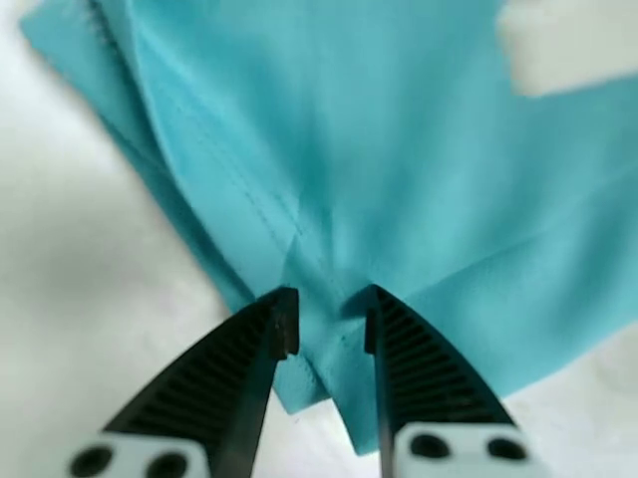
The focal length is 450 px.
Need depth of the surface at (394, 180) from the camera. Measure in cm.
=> 13.4 centimeters
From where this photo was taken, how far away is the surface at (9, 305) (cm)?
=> 13.6 centimeters
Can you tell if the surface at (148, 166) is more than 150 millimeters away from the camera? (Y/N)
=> N
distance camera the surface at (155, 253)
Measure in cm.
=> 13.1 centimeters
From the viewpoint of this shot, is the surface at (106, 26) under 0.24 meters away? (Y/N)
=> Y
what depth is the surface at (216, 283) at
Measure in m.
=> 0.135 meters
